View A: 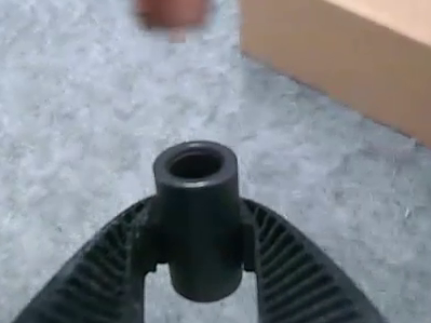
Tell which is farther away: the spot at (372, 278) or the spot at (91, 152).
the spot at (91, 152)
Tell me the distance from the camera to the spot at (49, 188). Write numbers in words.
twenty-five centimetres
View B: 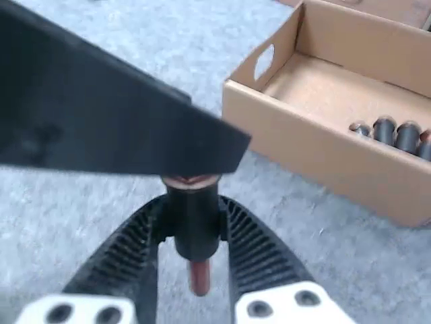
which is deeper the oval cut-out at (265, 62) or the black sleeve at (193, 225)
the oval cut-out
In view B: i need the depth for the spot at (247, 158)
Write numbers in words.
twenty-eight centimetres
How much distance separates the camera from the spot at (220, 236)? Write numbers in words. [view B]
thirteen centimetres
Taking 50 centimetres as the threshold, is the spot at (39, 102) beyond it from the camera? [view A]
no
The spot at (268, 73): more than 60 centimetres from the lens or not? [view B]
no
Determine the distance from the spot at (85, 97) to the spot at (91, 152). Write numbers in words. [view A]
three centimetres
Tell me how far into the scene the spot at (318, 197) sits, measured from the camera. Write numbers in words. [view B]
twenty-six centimetres
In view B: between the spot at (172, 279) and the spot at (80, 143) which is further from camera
the spot at (172, 279)
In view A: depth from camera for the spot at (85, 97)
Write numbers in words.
twenty-seven centimetres
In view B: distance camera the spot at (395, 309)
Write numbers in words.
twenty centimetres
